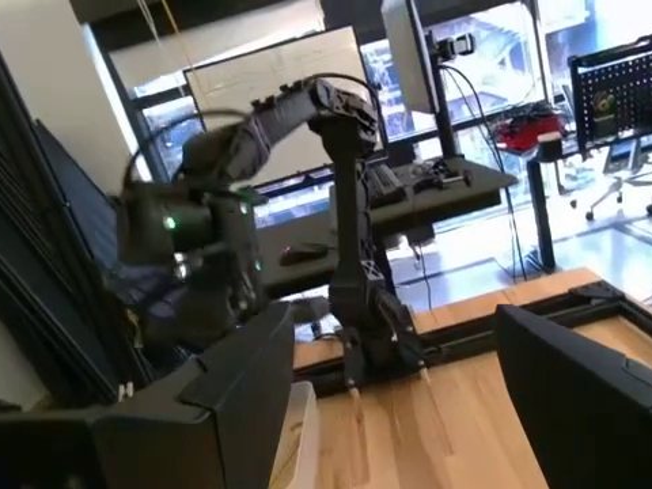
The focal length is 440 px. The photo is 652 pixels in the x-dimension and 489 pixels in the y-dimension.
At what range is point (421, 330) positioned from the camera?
29.13 inches

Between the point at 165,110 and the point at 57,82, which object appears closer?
the point at 57,82

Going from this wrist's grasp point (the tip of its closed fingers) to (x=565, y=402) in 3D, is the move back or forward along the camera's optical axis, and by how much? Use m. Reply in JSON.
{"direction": "back", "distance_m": 0.035}

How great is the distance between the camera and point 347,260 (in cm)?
62.5

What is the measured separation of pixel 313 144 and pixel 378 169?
187.0 centimetres

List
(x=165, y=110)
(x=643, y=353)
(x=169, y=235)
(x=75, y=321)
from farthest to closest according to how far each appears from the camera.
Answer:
(x=165, y=110)
(x=75, y=321)
(x=643, y=353)
(x=169, y=235)

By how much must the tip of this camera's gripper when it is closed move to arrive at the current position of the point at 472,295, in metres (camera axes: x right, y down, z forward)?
(0.850, 0.284, 2.433)

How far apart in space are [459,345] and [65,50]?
3494mm

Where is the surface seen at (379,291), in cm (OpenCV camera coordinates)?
(7.9, 6.8, 63.3)

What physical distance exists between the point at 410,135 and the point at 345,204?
2.878 meters

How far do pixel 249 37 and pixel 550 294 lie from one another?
123.63 inches

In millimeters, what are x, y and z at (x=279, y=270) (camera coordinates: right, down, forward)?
(-114, 67, 1121)

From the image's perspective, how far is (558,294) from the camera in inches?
27.53

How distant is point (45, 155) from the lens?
587 mm

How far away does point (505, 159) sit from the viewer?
103.70 inches

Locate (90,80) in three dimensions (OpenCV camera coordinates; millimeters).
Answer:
(-1632, -1140, 3185)

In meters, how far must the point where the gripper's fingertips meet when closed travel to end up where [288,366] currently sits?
0.031

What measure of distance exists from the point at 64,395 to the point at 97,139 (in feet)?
5.691

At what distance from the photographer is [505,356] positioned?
9.6 centimetres

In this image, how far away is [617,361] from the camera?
2.76 inches

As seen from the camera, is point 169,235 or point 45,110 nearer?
point 169,235

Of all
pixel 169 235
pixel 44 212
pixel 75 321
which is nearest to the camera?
pixel 169 235

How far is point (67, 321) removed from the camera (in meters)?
2.657

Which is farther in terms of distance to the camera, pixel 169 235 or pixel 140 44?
pixel 140 44

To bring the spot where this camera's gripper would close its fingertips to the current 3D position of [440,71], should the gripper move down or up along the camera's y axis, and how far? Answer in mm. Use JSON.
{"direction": "up", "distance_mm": 502}

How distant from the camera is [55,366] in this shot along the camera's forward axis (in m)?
2.697

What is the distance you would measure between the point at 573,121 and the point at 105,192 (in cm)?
311.1
